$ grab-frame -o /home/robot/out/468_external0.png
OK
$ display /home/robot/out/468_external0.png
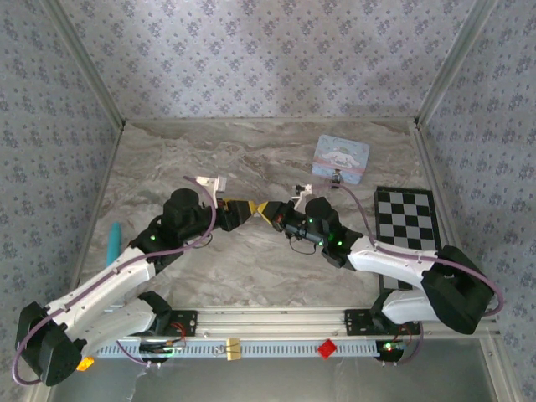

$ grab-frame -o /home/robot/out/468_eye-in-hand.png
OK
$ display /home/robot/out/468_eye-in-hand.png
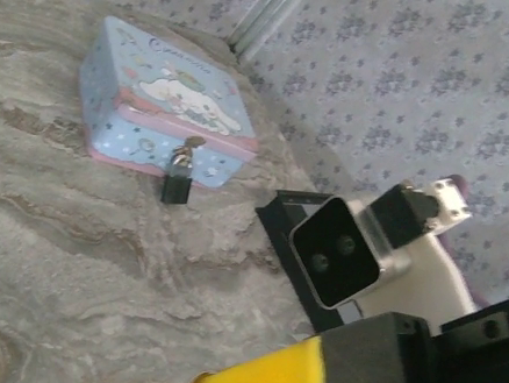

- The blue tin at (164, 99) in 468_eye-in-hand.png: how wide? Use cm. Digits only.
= 19.9
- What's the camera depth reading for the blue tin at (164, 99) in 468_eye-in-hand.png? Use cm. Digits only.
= 43.5
